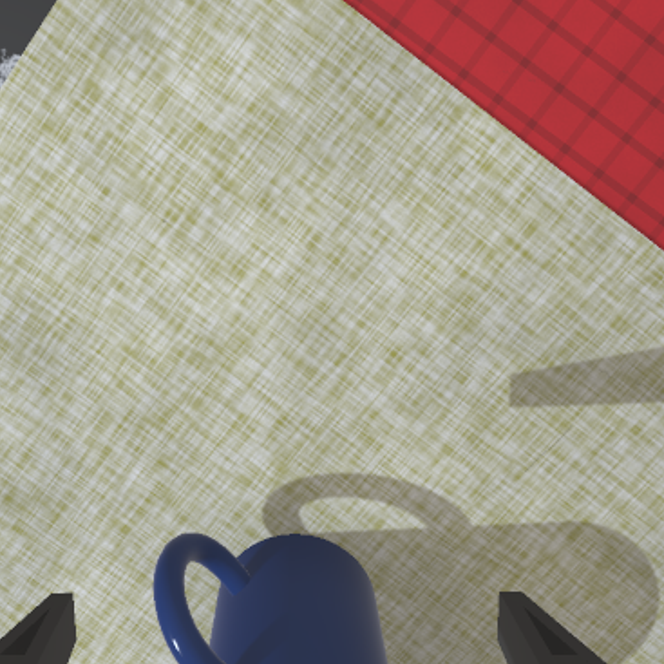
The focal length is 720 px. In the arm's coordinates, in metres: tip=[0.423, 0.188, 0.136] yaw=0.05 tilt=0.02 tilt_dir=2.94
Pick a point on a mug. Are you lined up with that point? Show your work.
Mug: pixel (277, 628)
Where the gripper would land: (287, 422)
Gap right in the image ≈ -0.003 m
Gap up in the image ≈ -0.047 m
Image right, in the arm's axes = (cos(yaw), sin(yaw)) = (cos(0.05), sin(0.05)) = (0.999, 0.050)
Image up, in the arm's axes = (-sin(yaw), cos(yaw)) = (-0.050, 0.999)
Move = gap right × image right + gap up × image up = -0.003 × (0.999, 0.050) + (-0.047) × (-0.050, 0.999) = (-0.001, -0.047) m
Target = tip + move = (0.423, 0.188) + (-0.001, -0.047) = (0.422, 0.141) m
Length of the move = √((-0.001)² + (-0.047)²) = 0.047 m
Lined up (within 0.02 m)? 0.047 ≥ 0.02, so no
